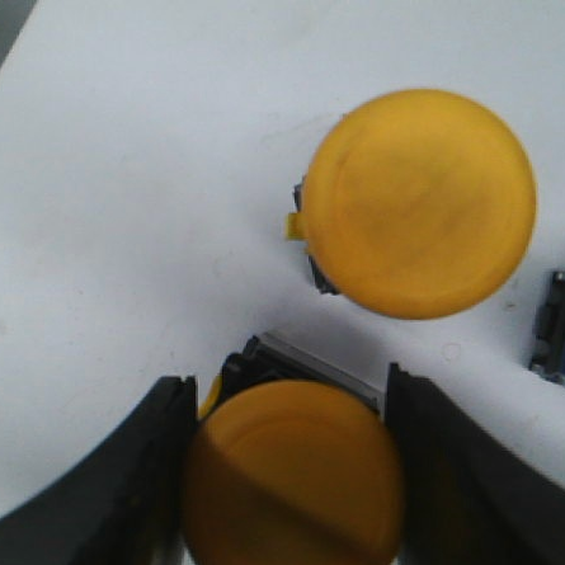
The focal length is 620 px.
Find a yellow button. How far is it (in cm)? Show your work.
Pixel: (419, 189)
Edges: (377, 310), (462, 96)
Size in pixels = sqrt((462 - 377)**2 + (310 - 96)**2) = 230 px
Actual size ~ 3.7 cm
Distance from the camera = focal length * actual size / size in pixels = 620 * 3.7 / 230 = 10.0 cm
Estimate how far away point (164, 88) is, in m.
0.175
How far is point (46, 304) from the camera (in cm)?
17.6
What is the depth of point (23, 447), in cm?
17.7
